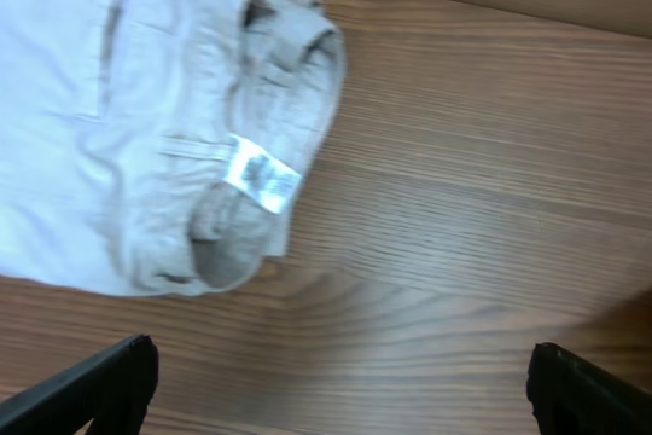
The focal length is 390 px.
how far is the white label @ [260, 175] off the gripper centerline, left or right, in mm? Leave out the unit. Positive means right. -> -63
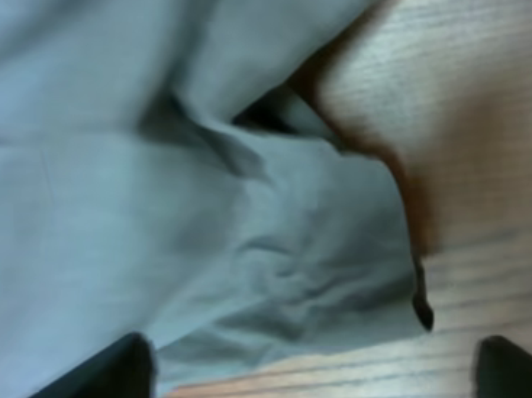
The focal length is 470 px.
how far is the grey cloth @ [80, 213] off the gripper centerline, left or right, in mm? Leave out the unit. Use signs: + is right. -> -110
